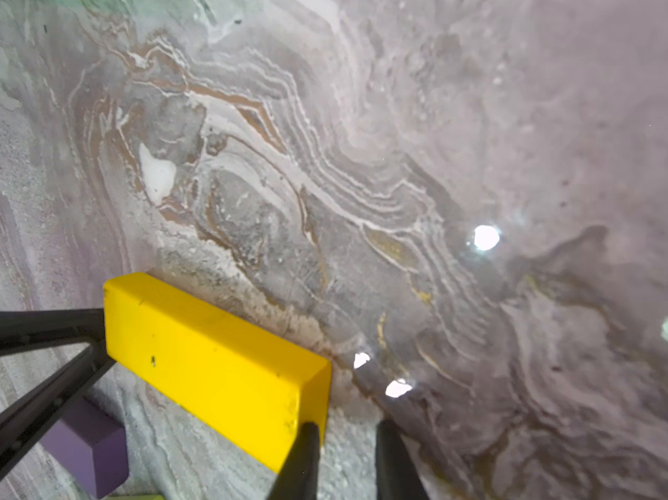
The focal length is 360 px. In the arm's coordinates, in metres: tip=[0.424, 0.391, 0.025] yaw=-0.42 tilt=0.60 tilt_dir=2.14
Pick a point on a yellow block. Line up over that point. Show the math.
Yellow block: pixel (249, 382)
Going straight down, the gripper lands at: (357, 428)
Gap right in the image ≈ -0.024 m
Gap up in the image ≈ 0.013 m
Image right, in the arm's axes = (cos(yaw), sin(yaw)) = (cos(-0.42), sin(-0.42)) = (0.913, -0.408)
Image up, in the arm's axes = (-sin(yaw), cos(yaw)) = (0.408, 0.913)
Move = gap right · image right + gap up · image up = -0.024 · (0.913, -0.408) + 0.013 · (0.408, 0.913) = (-0.017, 0.022) m
New position = tip + move = (0.424, 0.391) + (-0.017, 0.022) = (0.407, 0.413) m
Length of the move = √((-0.017)² + 0.022²) = 0.028 m
Already lined up (within 0.02 m)? 0.028 ≥ 0.02, so no
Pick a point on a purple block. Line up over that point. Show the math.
Purple block: pixel (84, 441)
Going straight down, the gripper lands at: (357, 428)
Gap right in the image ≈ -0.135 m
Gap up in the image ≈ -0.047 m
Image right, in the arm's axes = (cos(yaw), sin(yaw)) = (cos(-0.42), sin(-0.42)) = (0.913, -0.408)
Image up, in the arm's axes = (-sin(yaw), cos(yaw)) = (0.408, 0.913)
Move = gap right · image right + gap up · image up = -0.135 · (0.913, -0.408) + (-0.047) · (0.408, 0.913) = (-0.142, 0.012) m
New position = tip + move = (0.424, 0.391) + (-0.142, 0.012) = (0.282, 0.403) m
Length of the move = √((-0.142)² + 0.012²) = 0.143 m
Already lined up (within 0.02 m)? 0.143 ≥ 0.02, so no
